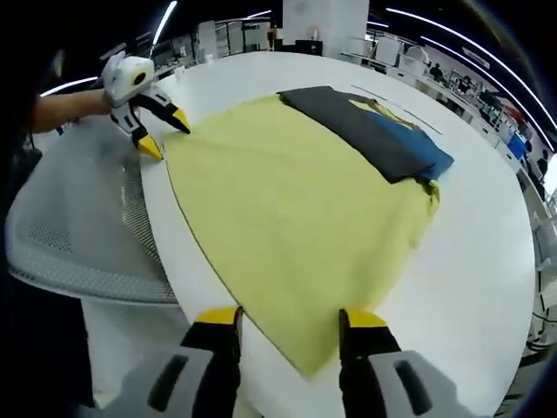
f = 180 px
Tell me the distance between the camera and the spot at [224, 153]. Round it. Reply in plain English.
Approximately 20 cm.
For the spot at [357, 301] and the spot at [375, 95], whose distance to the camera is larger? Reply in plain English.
That would be the spot at [375, 95].
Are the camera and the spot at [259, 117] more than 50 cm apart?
No.
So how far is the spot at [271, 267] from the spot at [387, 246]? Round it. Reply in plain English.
About 10 cm, straight-line.
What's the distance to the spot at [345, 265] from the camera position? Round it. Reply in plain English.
Its depth is about 13 cm.
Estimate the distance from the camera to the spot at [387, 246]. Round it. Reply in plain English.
I'd estimate 14 cm.
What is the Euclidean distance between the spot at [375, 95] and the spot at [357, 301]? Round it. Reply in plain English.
They're about 52 cm apart.
